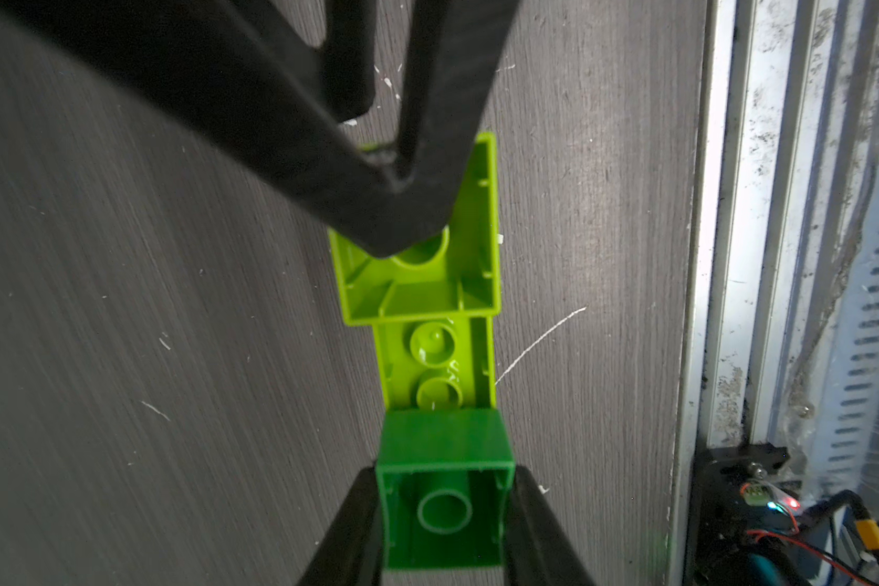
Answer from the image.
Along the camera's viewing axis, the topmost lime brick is 0.09 m out.
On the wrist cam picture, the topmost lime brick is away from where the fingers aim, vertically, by 0.05 m up.
